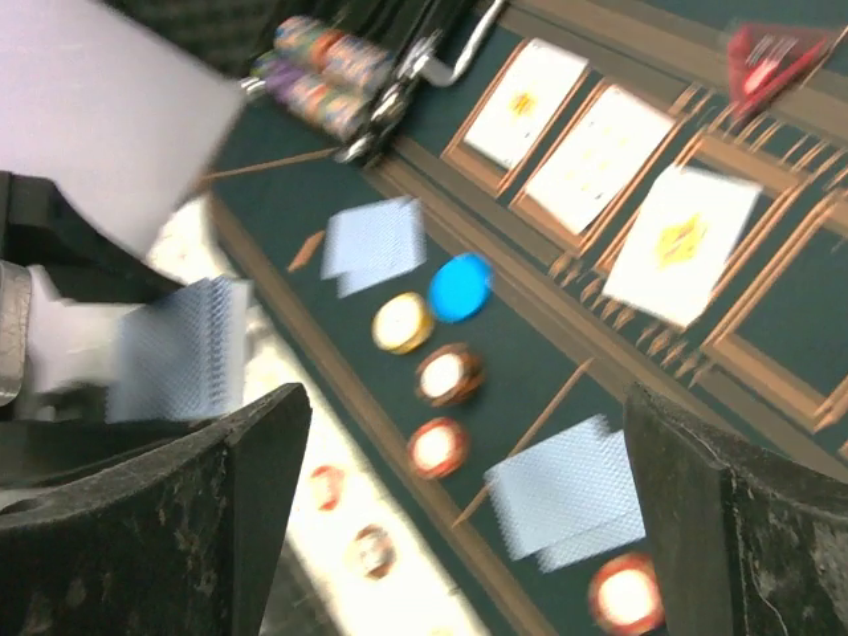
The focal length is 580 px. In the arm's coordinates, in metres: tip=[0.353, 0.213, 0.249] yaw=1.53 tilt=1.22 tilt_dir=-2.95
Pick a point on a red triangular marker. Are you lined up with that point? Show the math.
Red triangular marker: pixel (775, 52)
Spot straight below the gripper: (695, 444)
Error right in the picture ≈ 0.078 m
Error up in the picture ≈ 0.238 m
Picture right, in the arm's axes = (cos(yaw), sin(yaw)) = (cos(1.53), sin(1.53)) = (0.041, 0.999)
Picture up, in the arm's axes = (-sin(yaw), cos(yaw)) = (-0.999, 0.041)
Move = error right · picture right + error up · picture up = 0.078 · (0.041, 0.999) + 0.238 · (-0.999, 0.041) = (-0.235, 0.088) m
New position = tip + move = (0.353, 0.213) + (-0.235, 0.088) = (0.118, 0.301) m
Distance to move = √((-0.235)² + 0.088²) = 0.251 m
Lined up (within 0.02 m)? 0.251 ≥ 0.02, so no
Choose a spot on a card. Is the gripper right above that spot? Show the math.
Card: pixel (697, 206)
Spot straight below the gripper: (695, 444)
Error right in the picture ≈ 0.018 m
Error up in the picture ≈ 0.150 m
Picture right, in the arm's axes = (cos(yaw), sin(yaw)) = (cos(1.53), sin(1.53)) = (0.041, 0.999)
Picture up, in the arm's axes = (-sin(yaw), cos(yaw)) = (-0.999, 0.041)
Move = error right · picture right + error up · picture up = 0.018 · (0.041, 0.999) + 0.150 · (-0.999, 0.041) = (-0.149, 0.024) m
New position = tip + move = (0.353, 0.213) + (-0.149, 0.024) = (0.204, 0.237) m
Distance to move = √((-0.149)² + 0.024²) = 0.151 m
Lined up (within 0.02 m)? 0.151 ≥ 0.02, so no
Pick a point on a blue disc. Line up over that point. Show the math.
Blue disc: pixel (459, 285)
Spot straight below the gripper: (695, 444)
Error right in the picture ≈ -0.164 m
Error up in the picture ≈ 0.130 m
Picture right, in the arm's axes = (cos(yaw), sin(yaw)) = (cos(1.53), sin(1.53)) = (0.041, 0.999)
Picture up, in the arm's axes = (-sin(yaw), cos(yaw)) = (-0.999, 0.041)
Move = error right · picture right + error up · picture up = -0.164 · (0.041, 0.999) + 0.130 · (-0.999, 0.041) = (-0.137, -0.159) m
New position = tip + move = (0.353, 0.213) + (-0.137, -0.159) = (0.216, 0.054) m
Distance to move = √((-0.137)² + (-0.159)²) = 0.210 m
Already lined up (within 0.02 m)? 0.210 ≥ 0.02, so no
